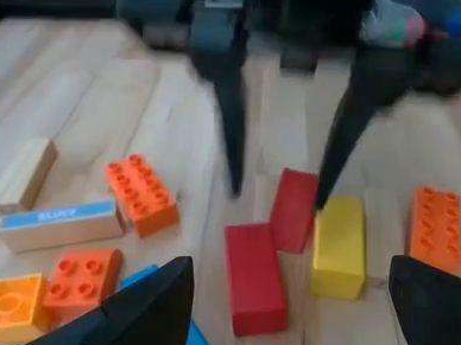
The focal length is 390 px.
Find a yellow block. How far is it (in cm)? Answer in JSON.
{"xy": [339, 246], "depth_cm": 23.0}
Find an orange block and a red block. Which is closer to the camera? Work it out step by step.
Orange block: at (436, 229), depth ≈ 25.1 cm
Red block: at (257, 295), depth ≈ 21.1 cm
Depths: 21.1 < 25.1
Closer: red block
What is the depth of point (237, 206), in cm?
29.1
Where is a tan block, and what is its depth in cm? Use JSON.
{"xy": [23, 176], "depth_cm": 29.2}
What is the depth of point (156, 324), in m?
0.077
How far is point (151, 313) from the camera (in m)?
0.074
